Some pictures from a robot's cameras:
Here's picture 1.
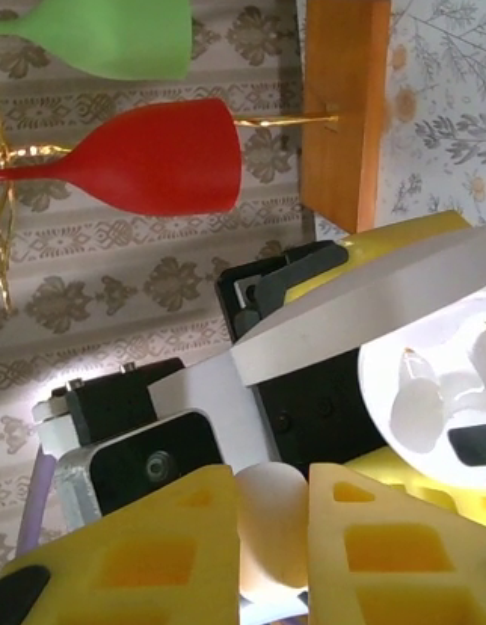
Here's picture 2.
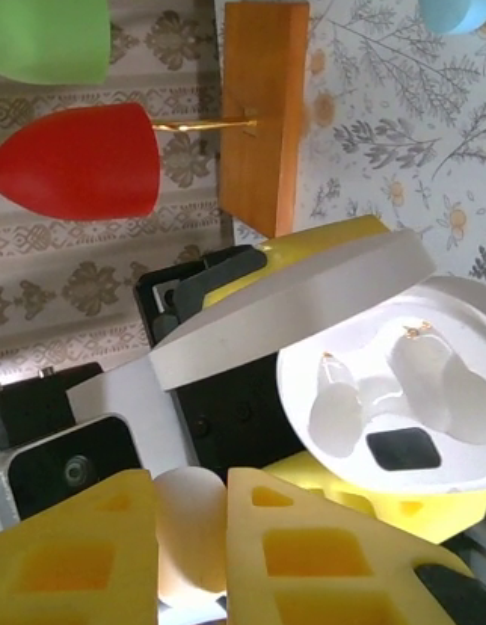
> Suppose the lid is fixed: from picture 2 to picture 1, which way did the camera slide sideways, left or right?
left
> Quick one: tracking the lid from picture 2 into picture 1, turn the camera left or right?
right
